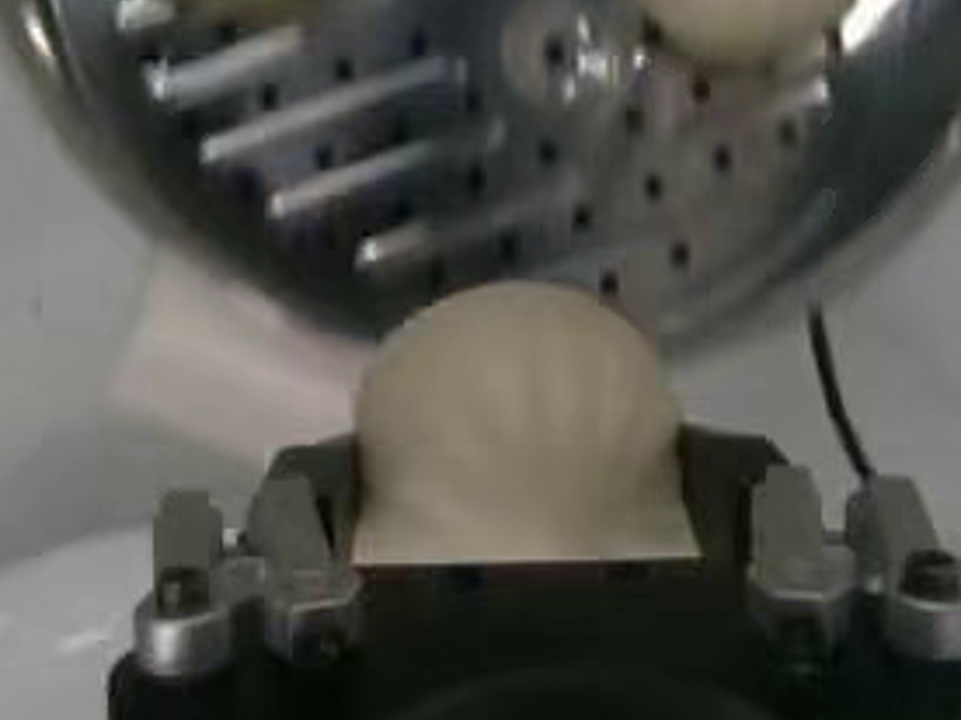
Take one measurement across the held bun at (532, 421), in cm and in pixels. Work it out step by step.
True size ~ 6.7 cm
Edges: (357, 425), (681, 419)
Size in pixels = sqrt((681 - 357)**2 + (425 - 419)**2) = 324 px
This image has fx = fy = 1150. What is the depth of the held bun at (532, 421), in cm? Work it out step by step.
Distance = focal length * true size / size in pixels = 1150 * 6.7 / 324 = 23.8 cm
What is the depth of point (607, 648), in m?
0.149
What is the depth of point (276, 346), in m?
0.290
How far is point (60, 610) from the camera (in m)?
0.445
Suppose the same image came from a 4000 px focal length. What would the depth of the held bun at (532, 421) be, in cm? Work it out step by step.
Distance = focal length * true size / size in pixels = 4000 * 6.7 / 324 = 82.7 cm
